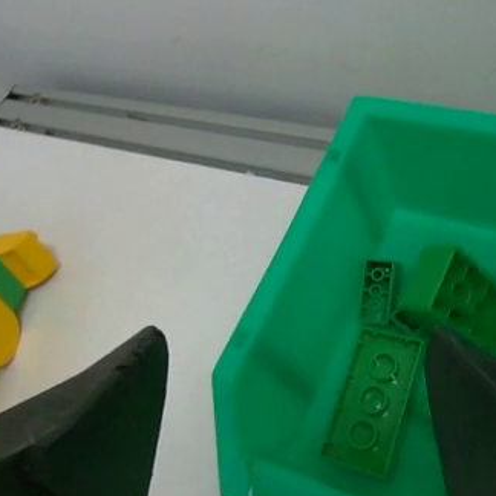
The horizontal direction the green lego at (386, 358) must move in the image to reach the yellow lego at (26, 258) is left.
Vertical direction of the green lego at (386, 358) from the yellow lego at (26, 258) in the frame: down
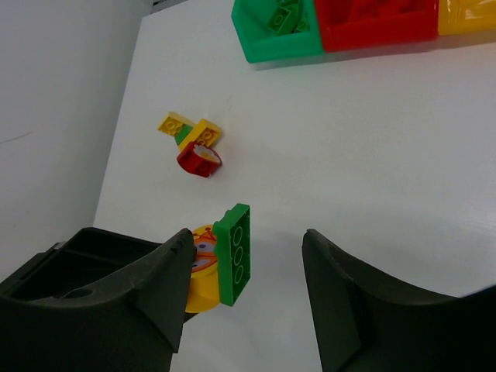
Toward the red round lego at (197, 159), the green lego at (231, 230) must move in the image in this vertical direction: up.
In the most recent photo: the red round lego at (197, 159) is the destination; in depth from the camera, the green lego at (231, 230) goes farther
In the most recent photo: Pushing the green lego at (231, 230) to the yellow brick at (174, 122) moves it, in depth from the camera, farther
